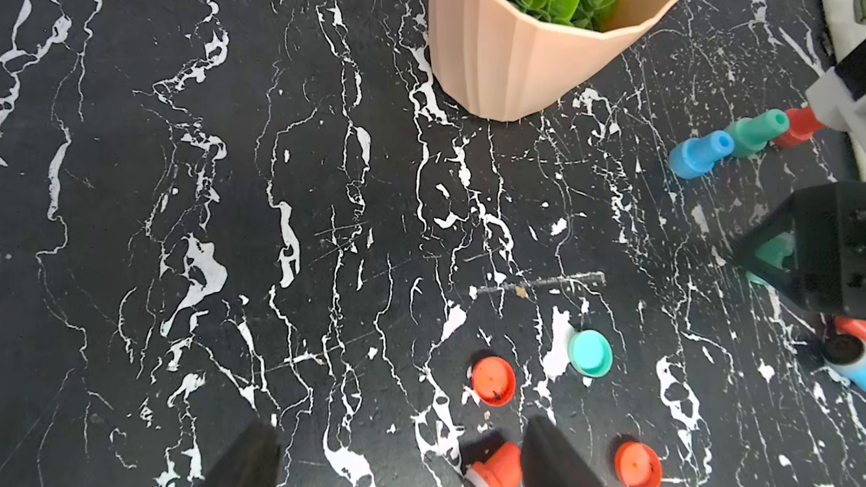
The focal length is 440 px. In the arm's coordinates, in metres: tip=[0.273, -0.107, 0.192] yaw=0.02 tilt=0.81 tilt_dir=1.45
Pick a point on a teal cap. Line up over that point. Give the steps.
Teal cap: at (589, 349)
Spot straight below the gripper: (362, 387)
Error right in the image ≈ 0.144 m
Error up in the image ≈ 0.019 m
Image right, in the arm's axes = (cos(yaw), sin(yaw)) = (cos(0.02), sin(0.02)) = (1.000, 0.020)
Image up, in the arm's axes = (-sin(yaw), cos(yaw)) = (-0.020, 1.000)
Move = error right × image right + error up × image up = 0.144 × (1.000, 0.020) + 0.019 × (-0.020, 1.000) = (0.144, 0.022) m
Target = tip + move = (0.273, -0.107) + (0.144, 0.022) = (0.417, -0.085) m
Length of the move = √(0.144² + 0.022²) = 0.146 m
Lined up to begin with (within 0.02 m)? 0.146 ≥ 0.02, so no
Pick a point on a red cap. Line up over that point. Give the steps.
Red cap: at (493, 381)
Spot straight below the gripper: (362, 387)
Error right in the image ≈ 0.081 m
Error up in the image ≈ 0.001 m
Image right, in the arm's axes = (cos(yaw), sin(yaw)) = (cos(0.02), sin(0.02)) = (1.000, 0.020)
Image up, in the arm's axes = (-sin(yaw), cos(yaw)) = (-0.020, 1.000)
Move = error right × image right + error up × image up = 0.081 × (1.000, 0.020) + 0.001 × (-0.020, 1.000) = (0.081, 0.003) m
Target = tip + move = (0.273, -0.107) + (0.081, 0.003) = (0.354, -0.104) m
Length of the move = √(0.081² + 0.003²) = 0.081 m
Lined up to begin with (within 0.02 m)? 0.081 ≥ 0.02, so no
